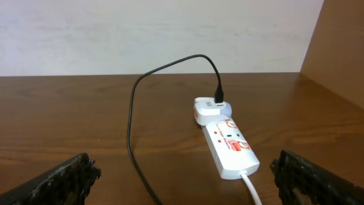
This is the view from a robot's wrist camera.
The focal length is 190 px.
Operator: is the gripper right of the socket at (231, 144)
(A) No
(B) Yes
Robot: (A)
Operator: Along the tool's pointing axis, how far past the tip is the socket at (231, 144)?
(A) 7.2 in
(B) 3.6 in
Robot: (A)
